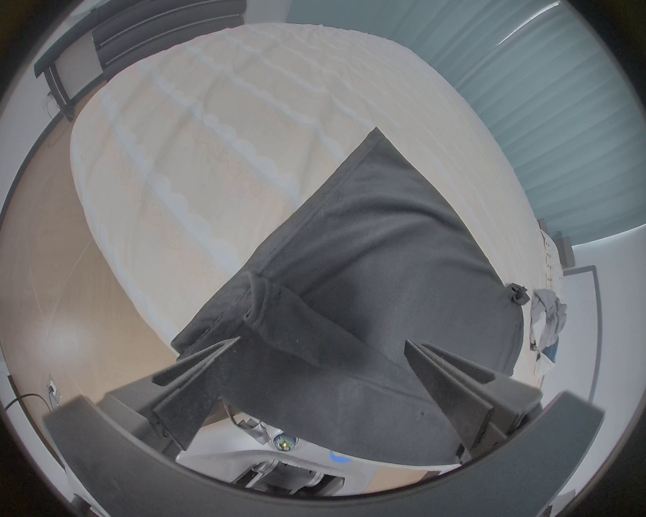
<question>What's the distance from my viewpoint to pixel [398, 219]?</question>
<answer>approx. 173 mm</answer>
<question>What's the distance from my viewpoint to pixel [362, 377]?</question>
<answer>approx. 129 mm</answer>
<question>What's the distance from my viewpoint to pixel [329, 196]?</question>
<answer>approx. 153 mm</answer>
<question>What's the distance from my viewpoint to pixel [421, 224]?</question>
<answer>approx. 185 mm</answer>
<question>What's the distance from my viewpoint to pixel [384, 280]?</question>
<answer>approx. 156 mm</answer>
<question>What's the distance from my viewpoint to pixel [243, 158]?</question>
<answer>approx. 135 mm</answer>
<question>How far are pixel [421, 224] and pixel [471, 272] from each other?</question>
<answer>approx. 123 mm</answer>
